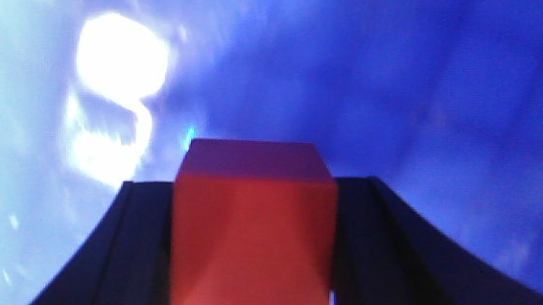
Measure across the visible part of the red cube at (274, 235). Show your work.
True span ≈ 3.6 cm
Opposite edges: (172, 233), (334, 237)
Apparent span = √((334 − 172)² + (237 − 233)²) = 162 px
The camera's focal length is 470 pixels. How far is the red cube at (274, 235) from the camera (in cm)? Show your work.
Distance = focal length × true span / apparent span = 470 × 3.6 / 162 = 10.4 cm
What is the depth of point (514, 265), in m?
0.196
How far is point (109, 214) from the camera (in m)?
0.096
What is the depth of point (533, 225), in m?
0.195
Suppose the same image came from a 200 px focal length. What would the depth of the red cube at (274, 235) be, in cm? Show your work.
Distance = focal length × true span / apparent span = 200 × 3.6 / 162 = 4.4 cm
